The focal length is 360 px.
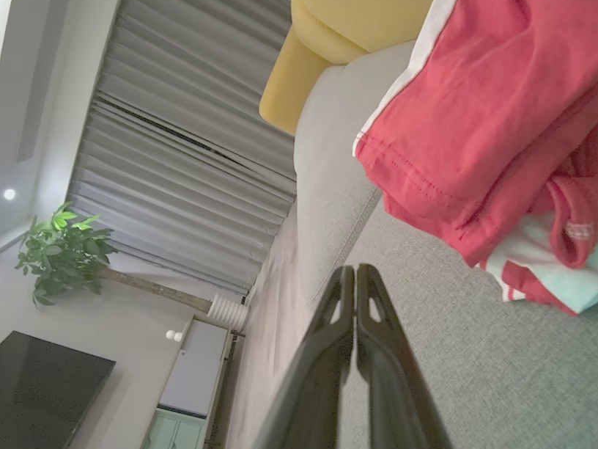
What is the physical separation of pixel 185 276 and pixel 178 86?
2.012m

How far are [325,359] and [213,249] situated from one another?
14.009 ft

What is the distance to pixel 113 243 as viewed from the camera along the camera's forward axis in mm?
4176

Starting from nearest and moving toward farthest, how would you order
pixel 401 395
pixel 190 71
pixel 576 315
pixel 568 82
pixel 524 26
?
pixel 401 395, pixel 568 82, pixel 576 315, pixel 524 26, pixel 190 71

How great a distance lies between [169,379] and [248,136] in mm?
2342

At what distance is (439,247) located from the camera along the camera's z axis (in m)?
0.238

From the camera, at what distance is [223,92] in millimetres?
3649

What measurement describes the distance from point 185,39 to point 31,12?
3.627ft

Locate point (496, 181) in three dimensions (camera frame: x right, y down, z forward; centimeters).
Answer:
(8.0, -1.8, 13.8)

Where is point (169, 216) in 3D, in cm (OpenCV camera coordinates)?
(-136.5, -8.1, 409.5)

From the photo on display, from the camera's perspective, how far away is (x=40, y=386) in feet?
8.153

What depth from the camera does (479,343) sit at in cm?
17.0

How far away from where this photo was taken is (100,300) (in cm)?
345.0

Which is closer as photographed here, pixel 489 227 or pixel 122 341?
pixel 489 227

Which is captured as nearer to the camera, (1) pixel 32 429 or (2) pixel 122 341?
(1) pixel 32 429

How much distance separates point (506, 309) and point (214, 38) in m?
3.835

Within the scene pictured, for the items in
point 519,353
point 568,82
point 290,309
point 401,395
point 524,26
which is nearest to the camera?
point 401,395

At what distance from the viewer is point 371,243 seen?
1.202 feet

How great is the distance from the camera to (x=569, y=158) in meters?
0.133

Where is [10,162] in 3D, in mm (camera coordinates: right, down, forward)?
(-2480, -528, 3452)

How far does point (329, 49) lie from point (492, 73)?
1874mm

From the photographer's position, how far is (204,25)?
345.1 centimetres

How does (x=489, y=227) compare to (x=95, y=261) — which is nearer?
(x=489, y=227)
